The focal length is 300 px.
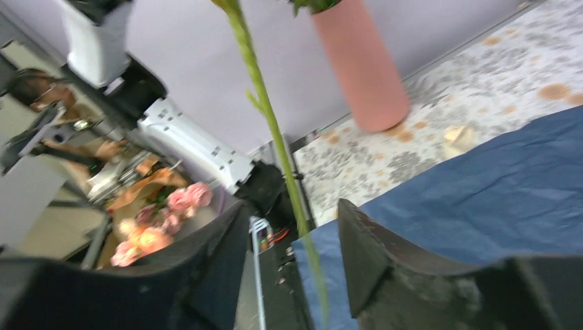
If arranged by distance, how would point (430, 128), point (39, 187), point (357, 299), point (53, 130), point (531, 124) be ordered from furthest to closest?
point (39, 187)
point (53, 130)
point (430, 128)
point (531, 124)
point (357, 299)

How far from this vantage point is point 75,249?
253.7cm

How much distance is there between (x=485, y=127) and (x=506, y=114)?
0.04 meters

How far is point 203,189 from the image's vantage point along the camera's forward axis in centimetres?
77.8

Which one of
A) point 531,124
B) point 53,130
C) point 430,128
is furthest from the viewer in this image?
point 53,130

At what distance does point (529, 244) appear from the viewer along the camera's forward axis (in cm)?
36.1

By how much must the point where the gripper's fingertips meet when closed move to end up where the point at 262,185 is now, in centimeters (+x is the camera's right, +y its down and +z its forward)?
(-5.4, 1.1, 36.7)

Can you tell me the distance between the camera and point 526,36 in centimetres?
60.3

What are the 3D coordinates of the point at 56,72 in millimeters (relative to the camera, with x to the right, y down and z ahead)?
(-526, -211, 648)

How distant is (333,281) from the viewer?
45.9 cm

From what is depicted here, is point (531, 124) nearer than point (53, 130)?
Yes

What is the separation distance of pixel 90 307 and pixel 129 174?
1357 millimetres

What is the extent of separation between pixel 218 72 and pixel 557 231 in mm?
689

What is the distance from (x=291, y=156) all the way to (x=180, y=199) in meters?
0.31

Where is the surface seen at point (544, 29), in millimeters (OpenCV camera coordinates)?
(501, -277, 589)

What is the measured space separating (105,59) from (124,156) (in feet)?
3.42

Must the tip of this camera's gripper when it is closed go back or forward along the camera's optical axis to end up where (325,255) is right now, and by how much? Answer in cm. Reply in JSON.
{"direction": "forward", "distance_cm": 34.4}

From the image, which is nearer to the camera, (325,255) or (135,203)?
(325,255)

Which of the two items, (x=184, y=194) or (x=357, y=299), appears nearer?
(x=357, y=299)

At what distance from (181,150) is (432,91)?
527 mm

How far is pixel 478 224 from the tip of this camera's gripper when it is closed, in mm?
366

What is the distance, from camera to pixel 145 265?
69mm

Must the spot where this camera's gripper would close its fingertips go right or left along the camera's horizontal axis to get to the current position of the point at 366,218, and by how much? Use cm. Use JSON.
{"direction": "right", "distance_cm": 2.8}

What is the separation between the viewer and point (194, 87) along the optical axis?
2.391ft

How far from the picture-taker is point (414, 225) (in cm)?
45.3

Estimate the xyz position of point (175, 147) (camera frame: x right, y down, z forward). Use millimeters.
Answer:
(-197, -35, 492)

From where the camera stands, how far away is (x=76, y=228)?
99.29 inches
